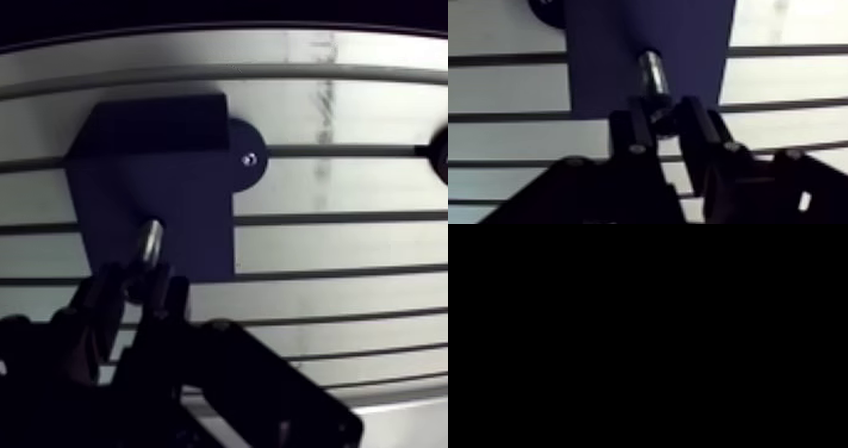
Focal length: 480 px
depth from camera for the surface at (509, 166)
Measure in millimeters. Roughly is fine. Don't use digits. three hundred fifty-eight millimetres
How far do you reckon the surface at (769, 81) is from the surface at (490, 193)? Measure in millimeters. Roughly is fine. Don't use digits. two hundred thirty-eight millimetres
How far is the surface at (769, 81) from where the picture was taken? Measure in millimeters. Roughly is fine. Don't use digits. three hundred twenty-eight millimetres
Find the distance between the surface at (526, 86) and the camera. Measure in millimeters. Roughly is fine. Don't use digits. three hundred five millimetres
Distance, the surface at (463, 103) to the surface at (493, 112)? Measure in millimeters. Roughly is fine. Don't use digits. twenty-two millimetres
